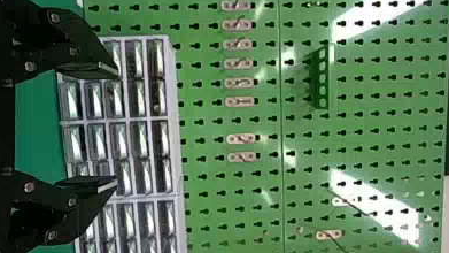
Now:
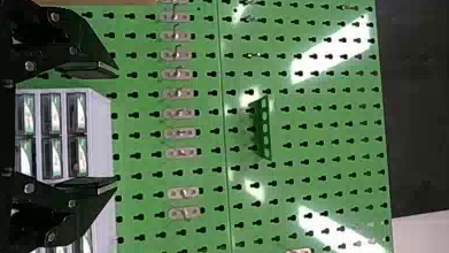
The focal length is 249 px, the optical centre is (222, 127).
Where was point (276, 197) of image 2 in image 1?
[327, 146]
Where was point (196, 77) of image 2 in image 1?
[255, 28]
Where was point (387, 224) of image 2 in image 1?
[439, 179]
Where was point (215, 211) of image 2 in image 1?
[269, 156]
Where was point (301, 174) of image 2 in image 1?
[353, 126]
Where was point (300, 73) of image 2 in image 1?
[360, 22]
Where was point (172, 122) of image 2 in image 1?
[232, 72]
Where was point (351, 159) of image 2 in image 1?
[408, 113]
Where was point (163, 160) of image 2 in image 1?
[223, 108]
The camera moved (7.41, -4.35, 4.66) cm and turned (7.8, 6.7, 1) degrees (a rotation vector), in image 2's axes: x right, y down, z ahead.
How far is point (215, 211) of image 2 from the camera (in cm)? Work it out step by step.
In image 1: (269, 156)
Lens distortion: small
With the camera's turn undone = (269, 156) rotated by (-7.8, -6.7, -1) degrees = (241, 190)
Disparity in x = 241 - 215 = 26 px
Pixels from centre = 241 - 222 = 19 px
Depth = (focal length · move right - pixels from centre · move ahead) / disparity = (249 · 7.41 - 19 · 4.66) / 26 = (1845.09 - 88.54) / 26 = 1756.55 / 26 = 67.6 cm
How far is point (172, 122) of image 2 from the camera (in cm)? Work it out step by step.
In image 1: (232, 72)
Lens distortion: small
With the camera's turn undone = (232, 72) rotated by (-7.8, -6.7, -1) degrees = (202, 107)
Disparity in x = 202 - 172 = 30 px
Pixels from centre = 202 - 222 = -20 px
Depth = (focal length · move right - pixels from centre · move ahead) / disparity = (249 · 7.41 - (-20) · 4.66) / 30 = (1845.09 - (-93.2)) / 30 = 1938.29 / 30 = 64.6 cm
